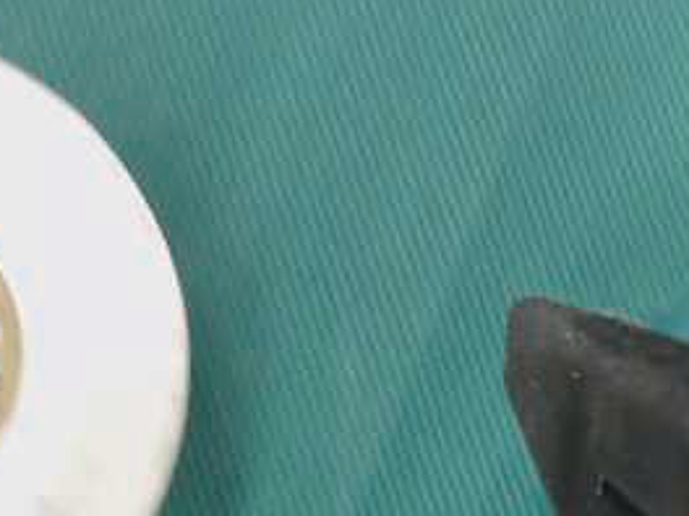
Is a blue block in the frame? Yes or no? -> no
From where this photo was taken, how far away is the white tape? Write "not visible" for anything that's not in the picture. -> 8 in
How far from the camera would you say the spot at pixel (332, 155) is? -> 9 in
